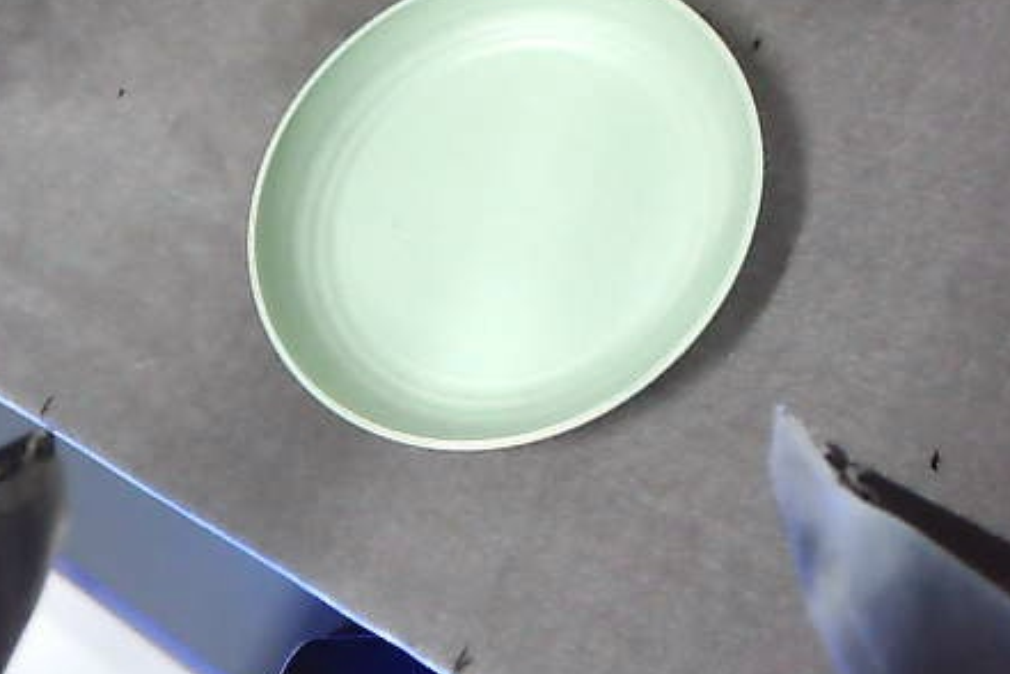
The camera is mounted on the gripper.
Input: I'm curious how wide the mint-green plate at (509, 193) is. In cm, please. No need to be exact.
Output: ~19 cm.
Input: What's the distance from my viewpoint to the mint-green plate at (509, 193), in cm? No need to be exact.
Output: ~40 cm.
